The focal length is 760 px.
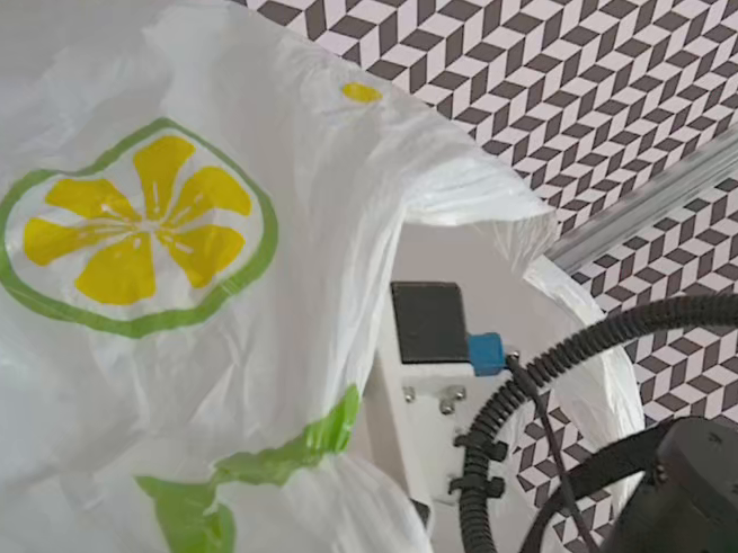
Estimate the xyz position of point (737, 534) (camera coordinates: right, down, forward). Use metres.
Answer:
(0.096, 0.063, 0.184)

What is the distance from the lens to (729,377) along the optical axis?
846mm

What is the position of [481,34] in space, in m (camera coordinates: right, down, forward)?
(0.107, -0.197, 0.731)

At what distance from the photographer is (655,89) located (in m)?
0.844

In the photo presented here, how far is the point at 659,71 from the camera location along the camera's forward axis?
2.713 ft

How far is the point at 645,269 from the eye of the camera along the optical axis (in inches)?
37.29

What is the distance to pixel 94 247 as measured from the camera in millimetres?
195

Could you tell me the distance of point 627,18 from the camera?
76.6 centimetres

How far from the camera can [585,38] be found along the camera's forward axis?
76.6 cm

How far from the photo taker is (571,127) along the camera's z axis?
84.8cm

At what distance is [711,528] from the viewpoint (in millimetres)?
186
